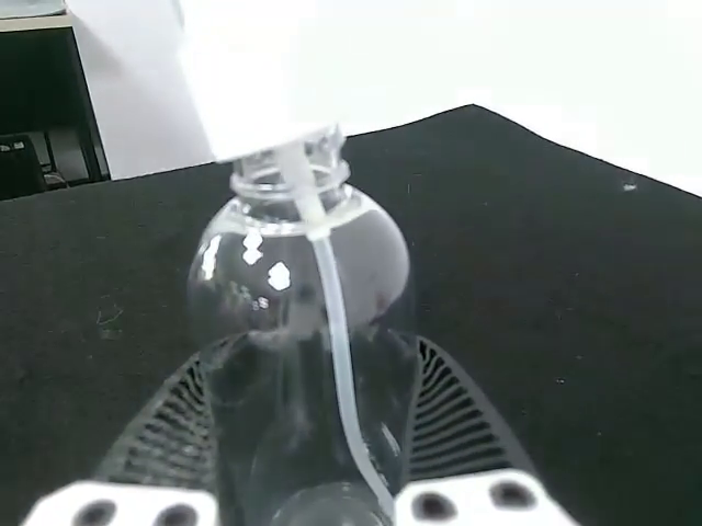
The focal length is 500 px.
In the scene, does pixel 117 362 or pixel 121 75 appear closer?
pixel 117 362

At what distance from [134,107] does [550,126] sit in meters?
1.355

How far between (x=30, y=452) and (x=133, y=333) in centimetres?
5.5

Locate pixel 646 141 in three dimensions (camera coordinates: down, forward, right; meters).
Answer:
(-0.088, 0.373, 0.226)

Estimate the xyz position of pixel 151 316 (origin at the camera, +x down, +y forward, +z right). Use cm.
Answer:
(2.4, 21.1, -8.1)

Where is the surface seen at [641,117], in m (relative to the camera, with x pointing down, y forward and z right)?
(-0.106, 0.372, 0.222)

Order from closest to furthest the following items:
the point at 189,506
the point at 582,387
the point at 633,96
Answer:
1. the point at 189,506
2. the point at 582,387
3. the point at 633,96

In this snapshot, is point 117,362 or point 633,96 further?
point 633,96

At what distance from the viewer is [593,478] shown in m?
0.154

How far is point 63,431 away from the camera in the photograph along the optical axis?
168 millimetres

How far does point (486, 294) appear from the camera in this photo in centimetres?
23.1

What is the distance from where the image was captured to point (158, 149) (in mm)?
1558

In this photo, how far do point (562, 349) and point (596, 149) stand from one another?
0.271m

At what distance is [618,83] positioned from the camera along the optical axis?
15.05 inches

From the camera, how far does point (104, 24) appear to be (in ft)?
4.439

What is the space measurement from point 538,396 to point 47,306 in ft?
0.675

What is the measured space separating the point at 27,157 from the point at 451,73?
1332 mm

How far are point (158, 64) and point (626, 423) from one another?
154.3 centimetres

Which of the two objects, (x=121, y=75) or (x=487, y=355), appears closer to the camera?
(x=487, y=355)

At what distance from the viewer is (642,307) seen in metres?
0.223

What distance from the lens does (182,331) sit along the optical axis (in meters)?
0.205

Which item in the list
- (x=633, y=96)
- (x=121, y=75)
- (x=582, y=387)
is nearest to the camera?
(x=582, y=387)

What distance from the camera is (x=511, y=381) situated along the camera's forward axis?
187 millimetres
